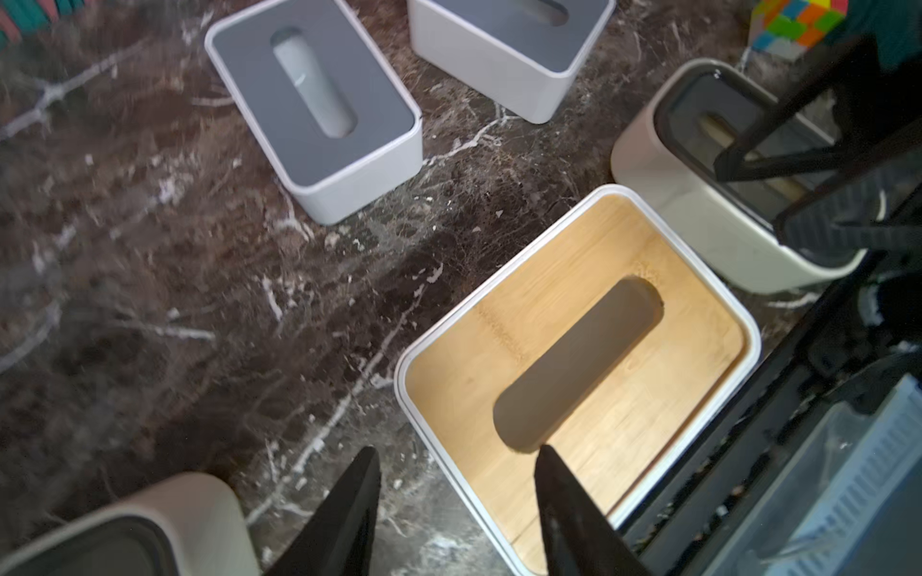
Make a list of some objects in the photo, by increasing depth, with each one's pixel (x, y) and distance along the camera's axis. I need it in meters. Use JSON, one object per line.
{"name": "white box with dark lid", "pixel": [191, 523], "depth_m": 0.202}
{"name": "white box with dark lid", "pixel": [338, 127], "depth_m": 0.271}
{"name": "white box with dark lid", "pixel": [525, 56], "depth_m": 0.295}

